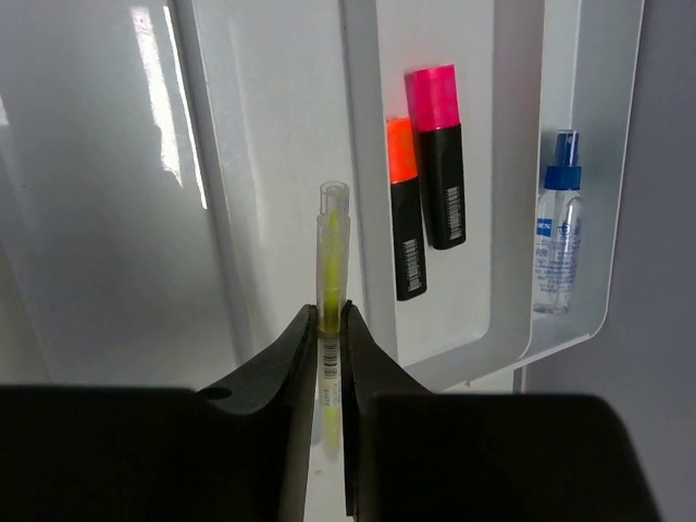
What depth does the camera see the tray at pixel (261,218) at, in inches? 8.5in.
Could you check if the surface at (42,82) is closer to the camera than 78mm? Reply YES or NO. NO.
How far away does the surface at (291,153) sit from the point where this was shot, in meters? 0.217m.
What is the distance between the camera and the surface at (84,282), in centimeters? 18.8cm.
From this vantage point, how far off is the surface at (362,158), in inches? 9.0in.
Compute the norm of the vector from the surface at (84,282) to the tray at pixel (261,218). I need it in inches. 3.4in.
